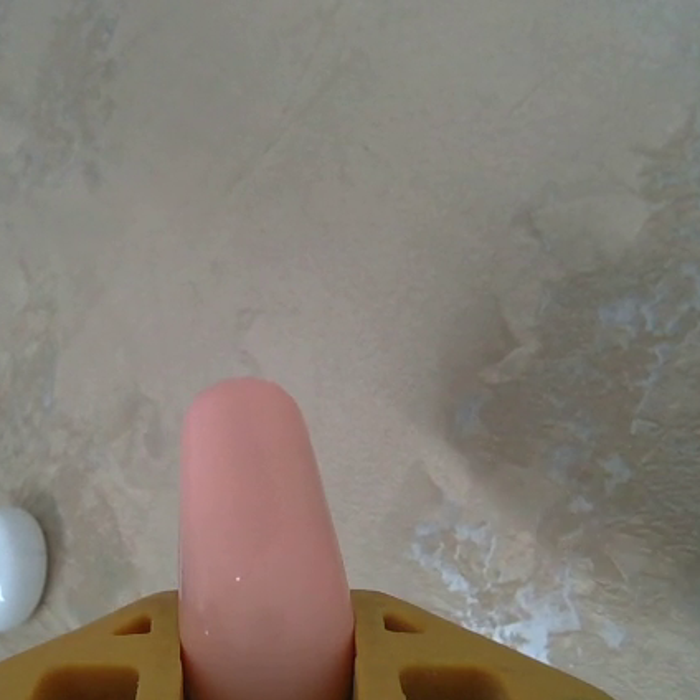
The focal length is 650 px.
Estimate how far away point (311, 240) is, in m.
0.199
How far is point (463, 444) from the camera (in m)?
0.154
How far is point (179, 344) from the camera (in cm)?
23.3
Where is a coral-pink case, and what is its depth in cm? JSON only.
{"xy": [256, 578], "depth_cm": 7.6}
